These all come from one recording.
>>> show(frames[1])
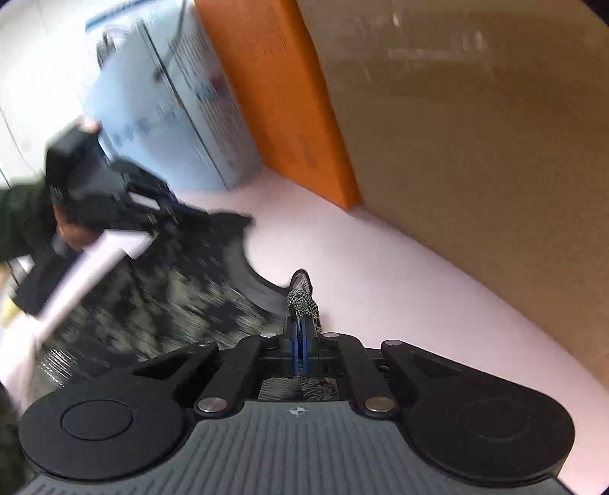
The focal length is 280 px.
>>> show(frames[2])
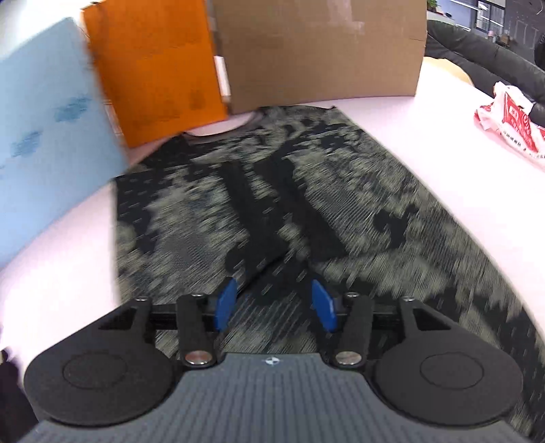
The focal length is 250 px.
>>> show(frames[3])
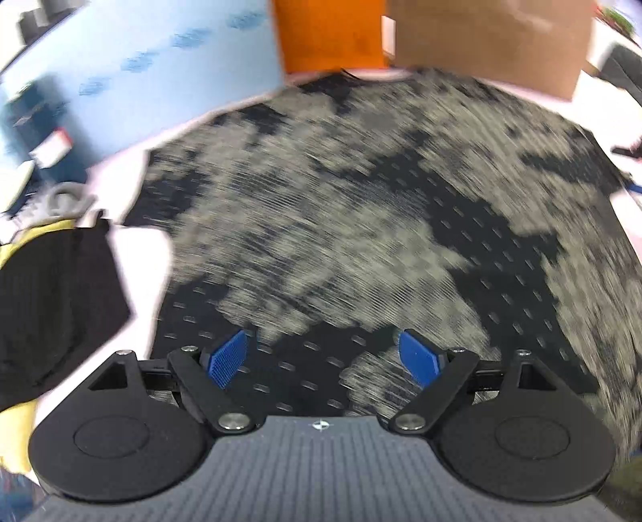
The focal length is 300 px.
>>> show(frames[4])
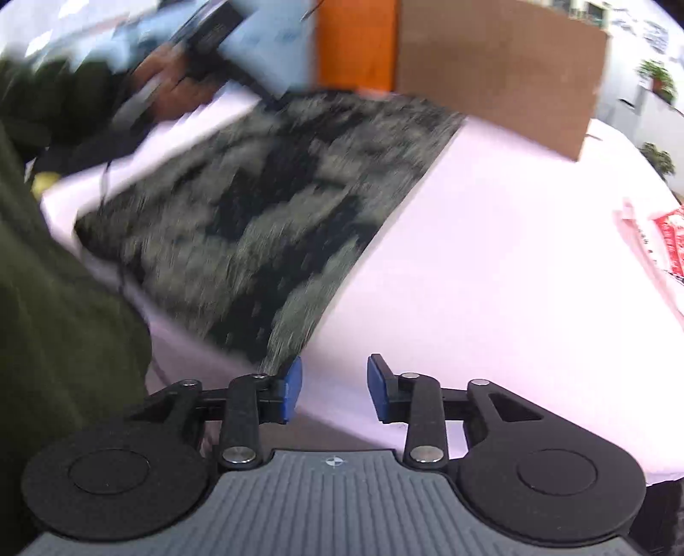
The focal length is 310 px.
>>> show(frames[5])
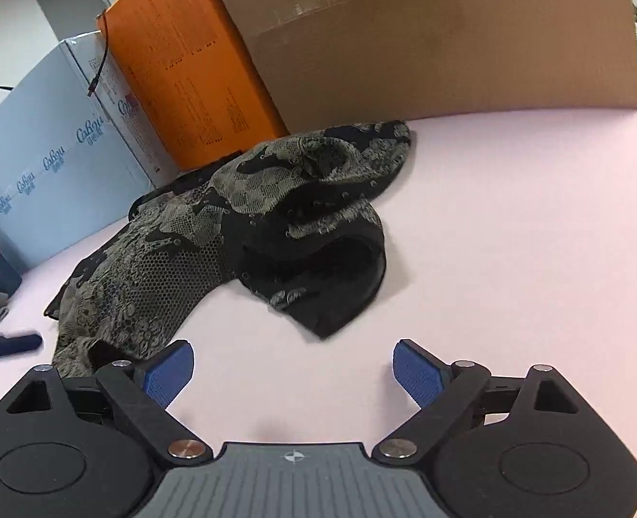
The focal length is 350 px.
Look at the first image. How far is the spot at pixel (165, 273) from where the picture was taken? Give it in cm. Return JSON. {"result_cm": 27.8}
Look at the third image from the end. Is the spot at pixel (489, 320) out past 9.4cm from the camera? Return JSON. {"result": true}
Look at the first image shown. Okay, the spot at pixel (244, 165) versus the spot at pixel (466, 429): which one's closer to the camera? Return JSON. {"result": "spot at pixel (466, 429)"}
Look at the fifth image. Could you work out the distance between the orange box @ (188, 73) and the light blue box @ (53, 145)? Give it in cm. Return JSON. {"result_cm": 22.7}
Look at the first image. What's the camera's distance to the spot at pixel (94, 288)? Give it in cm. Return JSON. {"result_cm": 31.7}
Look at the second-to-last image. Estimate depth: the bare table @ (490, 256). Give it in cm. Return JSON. {"result_cm": 27.0}
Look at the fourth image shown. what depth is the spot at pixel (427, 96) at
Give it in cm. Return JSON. {"result_cm": 57.3}
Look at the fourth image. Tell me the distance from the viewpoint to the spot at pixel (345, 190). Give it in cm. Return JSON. {"result_cm": 33.1}
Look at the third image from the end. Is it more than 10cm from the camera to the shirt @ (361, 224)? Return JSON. {"result": true}
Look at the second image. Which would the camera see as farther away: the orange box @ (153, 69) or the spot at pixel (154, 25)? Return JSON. {"result": "orange box @ (153, 69)"}
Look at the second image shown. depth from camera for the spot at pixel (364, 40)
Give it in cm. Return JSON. {"result_cm": 35.6}
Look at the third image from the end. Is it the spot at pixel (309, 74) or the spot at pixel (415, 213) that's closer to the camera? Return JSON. {"result": "spot at pixel (415, 213)"}
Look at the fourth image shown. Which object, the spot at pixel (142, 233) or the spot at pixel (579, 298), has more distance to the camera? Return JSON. {"result": "spot at pixel (142, 233)"}
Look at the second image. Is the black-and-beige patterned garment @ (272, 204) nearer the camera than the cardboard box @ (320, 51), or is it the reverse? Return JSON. {"result": "black-and-beige patterned garment"}
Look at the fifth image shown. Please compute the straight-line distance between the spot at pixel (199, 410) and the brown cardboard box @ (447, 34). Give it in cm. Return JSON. {"result_cm": 36.3}
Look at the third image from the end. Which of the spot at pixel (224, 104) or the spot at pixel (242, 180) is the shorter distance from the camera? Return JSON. {"result": "spot at pixel (242, 180)"}
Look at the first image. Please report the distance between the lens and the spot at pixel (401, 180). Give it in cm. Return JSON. {"result_cm": 17.1}
